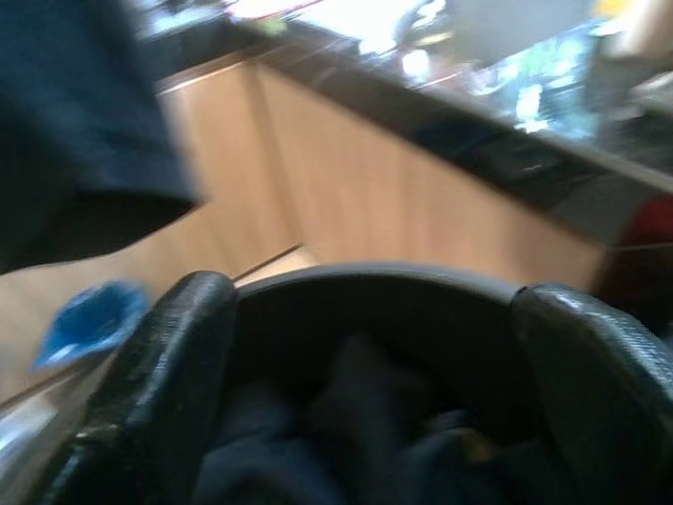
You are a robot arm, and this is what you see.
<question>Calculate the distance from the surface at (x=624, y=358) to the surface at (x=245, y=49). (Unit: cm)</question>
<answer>97.5cm</answer>
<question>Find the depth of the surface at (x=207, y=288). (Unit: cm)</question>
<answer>8.6cm</answer>
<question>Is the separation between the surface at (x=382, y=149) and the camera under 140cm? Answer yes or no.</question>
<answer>yes</answer>
